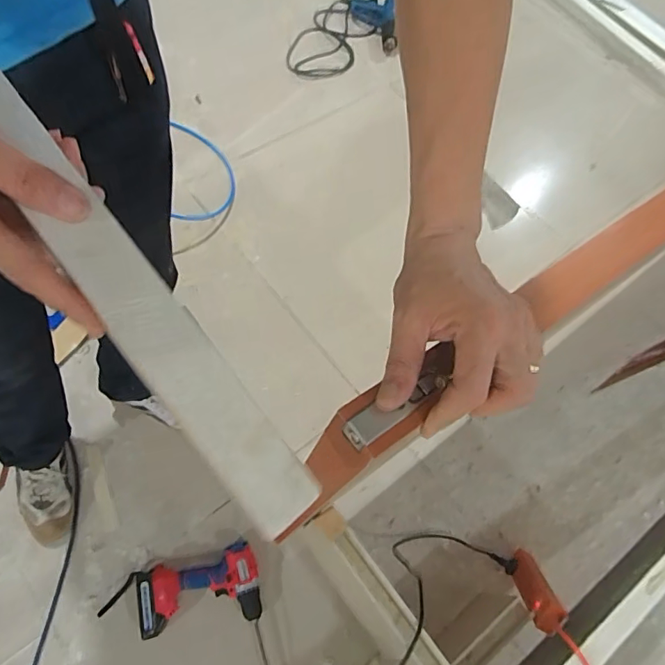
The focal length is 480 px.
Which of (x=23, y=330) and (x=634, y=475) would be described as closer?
(x=23, y=330)

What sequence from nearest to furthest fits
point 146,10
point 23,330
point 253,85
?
point 146,10
point 23,330
point 253,85

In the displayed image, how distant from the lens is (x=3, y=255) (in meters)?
0.254

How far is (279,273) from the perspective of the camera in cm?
139.0

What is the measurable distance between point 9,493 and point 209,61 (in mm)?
1433

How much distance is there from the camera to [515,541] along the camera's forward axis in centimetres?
106.2

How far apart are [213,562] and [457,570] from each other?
1.720ft

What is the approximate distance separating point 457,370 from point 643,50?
2415mm

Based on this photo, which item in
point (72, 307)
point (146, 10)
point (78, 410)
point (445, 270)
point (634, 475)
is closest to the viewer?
point (72, 307)

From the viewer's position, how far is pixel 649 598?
0.833m

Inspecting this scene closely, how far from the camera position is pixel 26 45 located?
0.426 meters

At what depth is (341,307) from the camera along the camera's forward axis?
4.492ft

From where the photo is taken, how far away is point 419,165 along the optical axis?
0.359m

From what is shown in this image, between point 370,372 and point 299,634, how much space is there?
0.628 meters

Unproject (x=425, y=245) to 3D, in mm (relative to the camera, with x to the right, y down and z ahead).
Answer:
(64, -59, 352)

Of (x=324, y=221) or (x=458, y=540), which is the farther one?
(x=324, y=221)

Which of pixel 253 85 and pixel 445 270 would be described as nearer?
pixel 445 270

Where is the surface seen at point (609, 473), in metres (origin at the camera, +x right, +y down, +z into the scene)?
(0.675, 0.351, 1.199)

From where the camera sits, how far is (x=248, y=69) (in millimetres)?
1708

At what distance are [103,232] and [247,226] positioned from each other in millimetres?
1182

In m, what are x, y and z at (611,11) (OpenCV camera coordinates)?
(1.138, -1.304, 2.209)

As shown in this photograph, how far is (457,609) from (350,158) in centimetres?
136.7

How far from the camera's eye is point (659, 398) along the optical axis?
131.4cm
